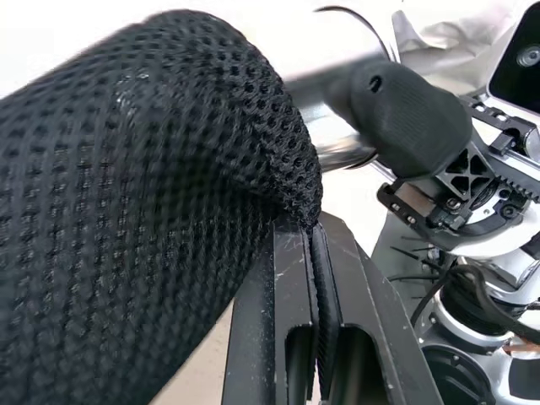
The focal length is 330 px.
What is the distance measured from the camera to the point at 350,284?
0.07 metres

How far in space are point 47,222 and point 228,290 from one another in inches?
1.97

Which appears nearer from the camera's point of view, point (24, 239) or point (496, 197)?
point (24, 239)

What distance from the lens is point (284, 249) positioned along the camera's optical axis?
0.07m

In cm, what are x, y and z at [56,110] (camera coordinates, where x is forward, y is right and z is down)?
(6.8, -4.4, -1.9)

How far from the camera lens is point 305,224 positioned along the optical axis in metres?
0.08

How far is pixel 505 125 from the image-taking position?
14.0cm

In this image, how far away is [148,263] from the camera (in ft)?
0.26

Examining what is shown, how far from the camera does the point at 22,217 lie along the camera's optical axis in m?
0.07

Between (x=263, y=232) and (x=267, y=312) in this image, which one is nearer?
(x=267, y=312)

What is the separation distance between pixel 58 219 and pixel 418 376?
0.07 m

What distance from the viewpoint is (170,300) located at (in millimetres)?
85

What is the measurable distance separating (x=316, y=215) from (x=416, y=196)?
0.274 ft

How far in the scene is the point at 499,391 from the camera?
25.0cm

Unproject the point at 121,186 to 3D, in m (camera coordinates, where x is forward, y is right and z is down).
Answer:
(0.072, -0.032, -0.004)

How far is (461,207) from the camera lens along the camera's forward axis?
0.13m

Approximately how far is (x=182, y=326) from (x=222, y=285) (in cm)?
1.5

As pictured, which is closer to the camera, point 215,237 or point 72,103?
point 72,103

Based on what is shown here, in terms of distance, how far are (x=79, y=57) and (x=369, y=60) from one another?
0.283 ft

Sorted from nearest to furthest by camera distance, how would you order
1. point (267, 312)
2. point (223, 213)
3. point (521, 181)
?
point (267, 312)
point (223, 213)
point (521, 181)

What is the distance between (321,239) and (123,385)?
56mm

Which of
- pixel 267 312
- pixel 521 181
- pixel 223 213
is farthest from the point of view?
pixel 521 181

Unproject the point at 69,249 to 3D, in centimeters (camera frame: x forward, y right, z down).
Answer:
(6.9, -4.2, 0.9)
